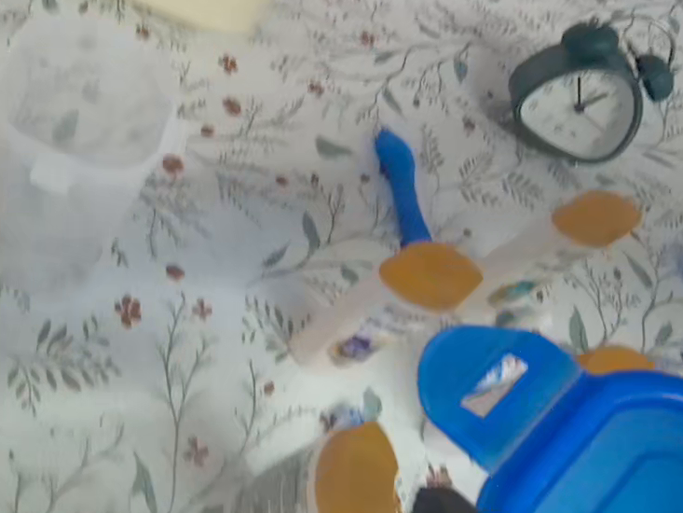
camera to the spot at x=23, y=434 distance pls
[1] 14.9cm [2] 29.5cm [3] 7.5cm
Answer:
2
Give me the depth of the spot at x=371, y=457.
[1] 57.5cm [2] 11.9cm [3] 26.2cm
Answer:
3
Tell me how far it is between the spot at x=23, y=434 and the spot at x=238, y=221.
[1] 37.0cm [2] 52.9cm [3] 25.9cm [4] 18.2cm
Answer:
4
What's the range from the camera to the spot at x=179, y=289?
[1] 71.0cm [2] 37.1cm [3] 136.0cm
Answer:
2
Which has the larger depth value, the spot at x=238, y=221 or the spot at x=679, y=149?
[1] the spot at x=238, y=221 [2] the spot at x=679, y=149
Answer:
2
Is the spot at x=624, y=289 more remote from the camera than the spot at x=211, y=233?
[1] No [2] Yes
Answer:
2
